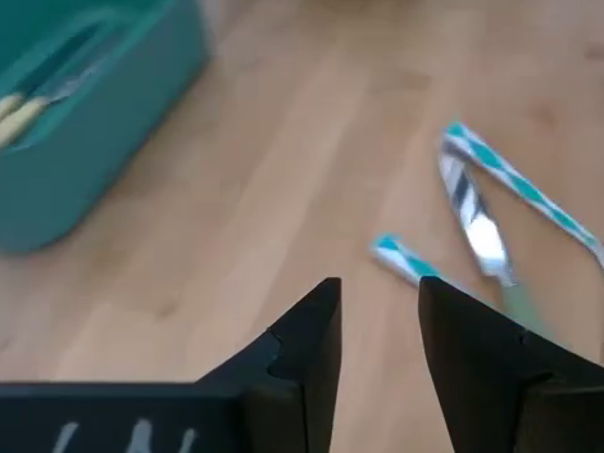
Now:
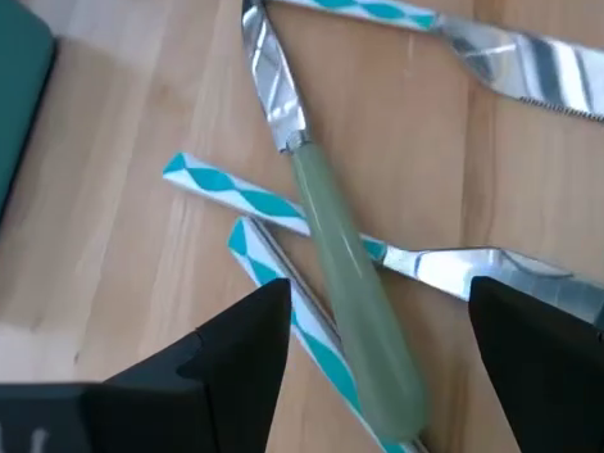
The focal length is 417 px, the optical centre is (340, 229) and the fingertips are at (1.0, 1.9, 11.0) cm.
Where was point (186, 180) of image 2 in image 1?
[400, 261]
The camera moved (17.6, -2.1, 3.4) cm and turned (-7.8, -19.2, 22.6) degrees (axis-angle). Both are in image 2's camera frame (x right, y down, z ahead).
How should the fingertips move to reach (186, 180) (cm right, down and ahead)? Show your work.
Same point in image 1: (400, 261)
Lens distortion: small
Without the rotation = (400, 261) rotated by (7.8, 19.2, -22.6) degrees = (550, 147)
Disparity in x = 550 - 186 = 364 px
Pixels from centre = 550 - 340 = 210 px
Depth = (focal length * move right - pixels from centre * move ahead) / disparity = (417 * 17.6 - 210 * 3.4) / 364 = (7339.2 - 714) / 364 = 6625.2 / 364 = 18.2 cm
Right of the camera = (x - centre x) * depth / focal length = (186 - 340) * 18.2 / 417 = -6.7 cm
Down from the camera = (y - centre y) * depth / focal length = (180 - 229) * 18.2 / 417 = -2.1 cm
Offset = (right, down, depth) - fingertips = (-6.7, -2.1, 18.2) - (1.0, 1.9, 11.0) = (-7.7, -4.0, 7.2) cm
Would closing now pinch that exact spot? no
